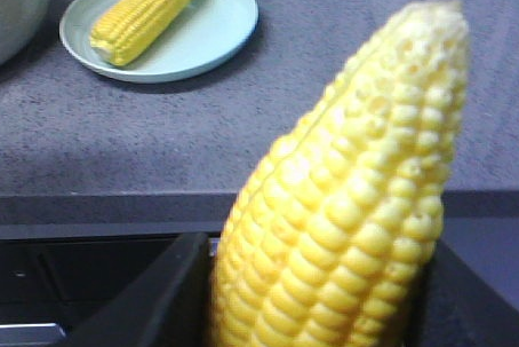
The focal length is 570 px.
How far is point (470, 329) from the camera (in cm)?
8.3
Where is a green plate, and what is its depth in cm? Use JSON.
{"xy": [215, 24], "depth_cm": 61.4}
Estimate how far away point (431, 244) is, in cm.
10.0
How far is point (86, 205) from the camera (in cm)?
47.7
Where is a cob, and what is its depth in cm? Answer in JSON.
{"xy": [335, 225], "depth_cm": 9.4}
